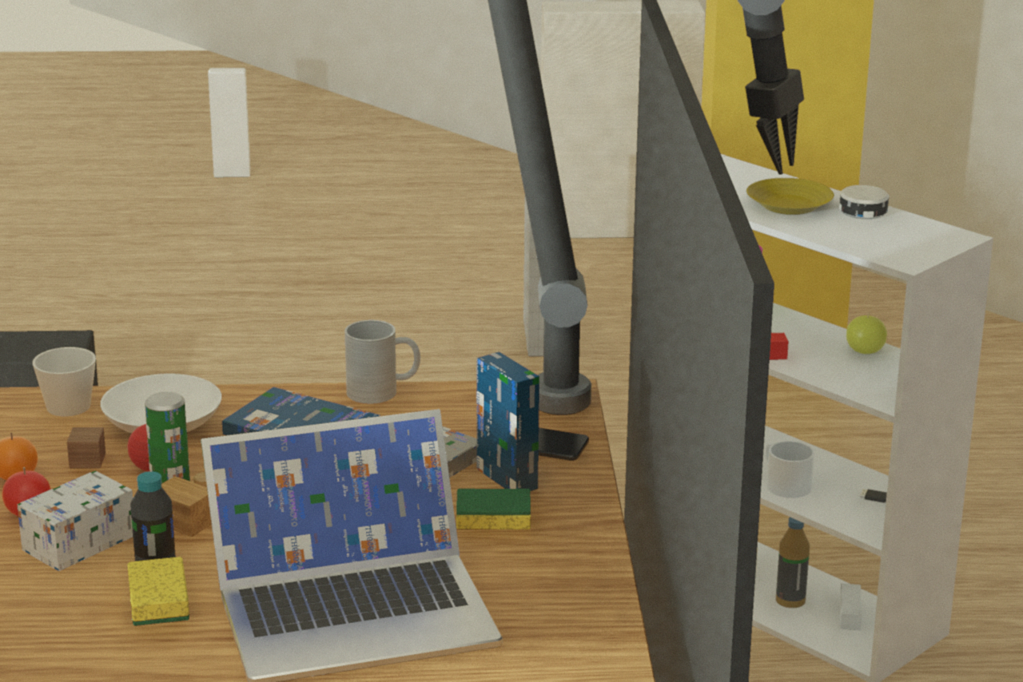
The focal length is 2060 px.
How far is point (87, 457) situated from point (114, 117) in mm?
3882

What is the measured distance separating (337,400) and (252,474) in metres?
0.49

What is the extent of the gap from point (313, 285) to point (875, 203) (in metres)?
2.10

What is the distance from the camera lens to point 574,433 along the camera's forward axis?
9.663ft

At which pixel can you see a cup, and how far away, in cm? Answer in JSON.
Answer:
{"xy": [65, 379], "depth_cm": 296.5}

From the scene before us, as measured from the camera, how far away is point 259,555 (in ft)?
8.41

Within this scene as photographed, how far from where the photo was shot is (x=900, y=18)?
16.906 ft

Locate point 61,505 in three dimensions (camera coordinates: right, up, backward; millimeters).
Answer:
(-571, -210, -2620)

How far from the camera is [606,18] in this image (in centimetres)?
539.9

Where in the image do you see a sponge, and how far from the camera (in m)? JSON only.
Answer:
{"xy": [158, 591], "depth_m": 2.509}

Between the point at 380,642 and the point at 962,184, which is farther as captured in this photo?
the point at 962,184

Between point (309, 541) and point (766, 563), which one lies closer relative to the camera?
point (309, 541)

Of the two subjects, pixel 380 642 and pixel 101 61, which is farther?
pixel 101 61

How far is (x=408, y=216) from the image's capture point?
580.4 cm

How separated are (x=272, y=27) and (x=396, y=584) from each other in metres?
4.64

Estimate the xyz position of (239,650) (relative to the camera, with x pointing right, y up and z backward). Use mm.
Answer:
(-320, -365, -2429)

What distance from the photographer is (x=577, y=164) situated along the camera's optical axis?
556.5 cm

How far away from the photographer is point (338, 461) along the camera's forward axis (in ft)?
8.54

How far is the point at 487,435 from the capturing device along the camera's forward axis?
2.81m
